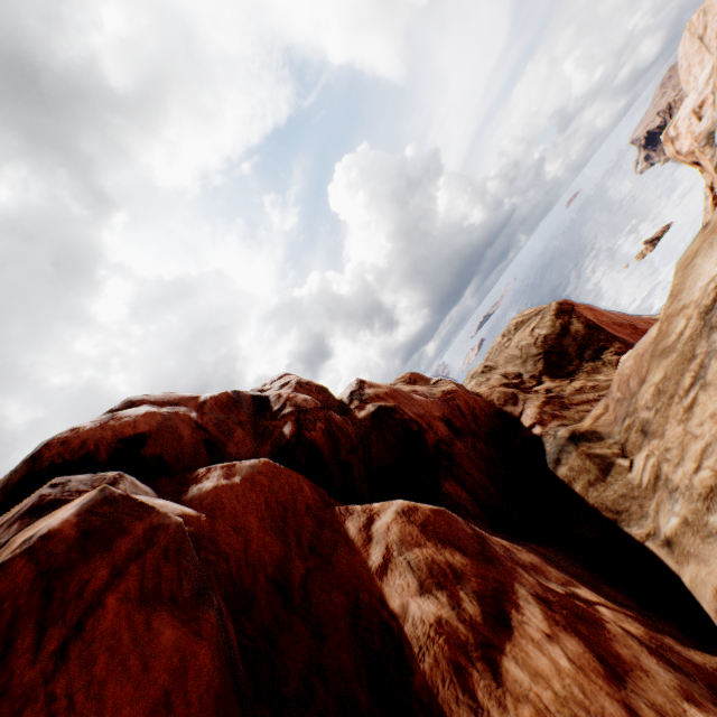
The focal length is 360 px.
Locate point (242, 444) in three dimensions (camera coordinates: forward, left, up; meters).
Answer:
(9.00, 2.91, -2.15)

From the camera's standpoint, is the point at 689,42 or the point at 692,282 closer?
the point at 692,282

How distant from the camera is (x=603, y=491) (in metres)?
8.81

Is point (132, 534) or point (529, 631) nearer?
point (132, 534)

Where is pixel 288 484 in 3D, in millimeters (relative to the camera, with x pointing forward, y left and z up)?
(6695, 1308, -2354)

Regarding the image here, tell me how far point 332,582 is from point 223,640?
2.17 metres

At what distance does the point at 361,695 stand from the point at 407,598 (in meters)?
1.10

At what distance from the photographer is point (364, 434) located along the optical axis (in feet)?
35.7

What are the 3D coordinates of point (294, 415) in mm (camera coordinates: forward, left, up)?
(10203, 1833, -1610)

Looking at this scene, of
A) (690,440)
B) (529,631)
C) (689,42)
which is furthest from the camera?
(689,42)

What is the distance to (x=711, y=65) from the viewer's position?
25.9 meters

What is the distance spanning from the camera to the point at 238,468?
6.41 meters

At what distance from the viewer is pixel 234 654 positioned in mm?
3590

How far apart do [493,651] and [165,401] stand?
26.0ft

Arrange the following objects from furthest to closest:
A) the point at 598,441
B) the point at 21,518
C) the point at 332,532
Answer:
1. the point at 598,441
2. the point at 332,532
3. the point at 21,518

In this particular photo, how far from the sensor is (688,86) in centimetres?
5716

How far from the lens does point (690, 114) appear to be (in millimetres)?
28047

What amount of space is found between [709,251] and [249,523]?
10627 millimetres

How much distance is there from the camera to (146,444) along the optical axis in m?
6.84

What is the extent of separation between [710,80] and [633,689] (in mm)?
39127

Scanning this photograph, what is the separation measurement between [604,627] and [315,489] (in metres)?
4.84

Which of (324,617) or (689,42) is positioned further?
(689,42)

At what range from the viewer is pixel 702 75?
26.9m
